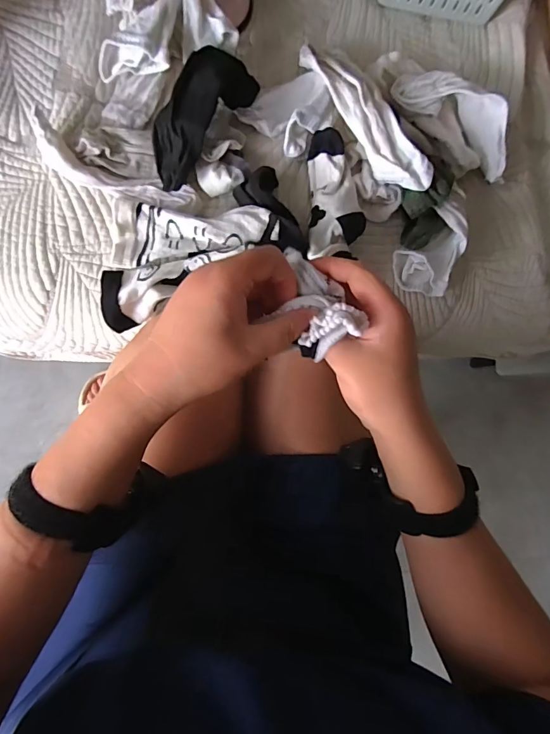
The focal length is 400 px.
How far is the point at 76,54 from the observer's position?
440 mm

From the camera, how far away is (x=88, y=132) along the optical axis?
0.428 meters

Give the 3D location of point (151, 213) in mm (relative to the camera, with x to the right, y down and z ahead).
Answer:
(-134, -167, 436)

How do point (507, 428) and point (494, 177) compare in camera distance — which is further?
point (507, 428)

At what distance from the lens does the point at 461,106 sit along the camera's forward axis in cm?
47.5

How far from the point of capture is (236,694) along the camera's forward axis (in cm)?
23.1

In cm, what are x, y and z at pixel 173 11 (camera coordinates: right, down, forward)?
(-10.2, -35.7, 40.2)

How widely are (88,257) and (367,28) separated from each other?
1.437ft

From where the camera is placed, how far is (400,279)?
49.4 cm

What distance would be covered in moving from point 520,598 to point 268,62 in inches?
23.53

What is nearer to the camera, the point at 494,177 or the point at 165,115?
the point at 165,115

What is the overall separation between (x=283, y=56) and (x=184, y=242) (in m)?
0.261

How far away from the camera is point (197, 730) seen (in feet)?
0.688

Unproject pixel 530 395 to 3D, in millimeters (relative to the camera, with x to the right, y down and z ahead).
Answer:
(611, 69, 958)

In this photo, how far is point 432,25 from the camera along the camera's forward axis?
0.513m

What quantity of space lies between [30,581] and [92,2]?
578 mm

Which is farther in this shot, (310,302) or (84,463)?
(310,302)

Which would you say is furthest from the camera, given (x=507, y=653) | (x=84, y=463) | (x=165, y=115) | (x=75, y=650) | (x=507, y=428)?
(x=507, y=428)

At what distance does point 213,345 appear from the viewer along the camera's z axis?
0.868 ft

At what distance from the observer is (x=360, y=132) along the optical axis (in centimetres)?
43.6

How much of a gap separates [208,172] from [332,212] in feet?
0.470

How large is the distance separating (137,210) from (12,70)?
0.707ft

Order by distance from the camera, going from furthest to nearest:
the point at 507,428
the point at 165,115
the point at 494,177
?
the point at 507,428
the point at 494,177
the point at 165,115
